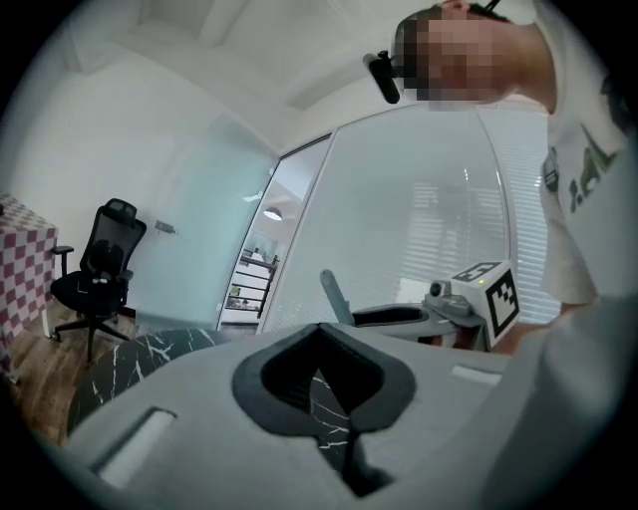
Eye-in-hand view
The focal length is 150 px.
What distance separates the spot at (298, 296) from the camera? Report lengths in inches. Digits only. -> 33.2
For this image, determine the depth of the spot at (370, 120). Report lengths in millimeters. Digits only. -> 935
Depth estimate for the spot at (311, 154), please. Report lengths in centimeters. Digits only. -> 155.8
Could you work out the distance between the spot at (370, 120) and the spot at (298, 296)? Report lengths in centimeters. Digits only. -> 142.0
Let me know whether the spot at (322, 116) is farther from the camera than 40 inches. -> yes
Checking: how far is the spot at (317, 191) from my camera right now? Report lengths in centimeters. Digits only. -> 103.6
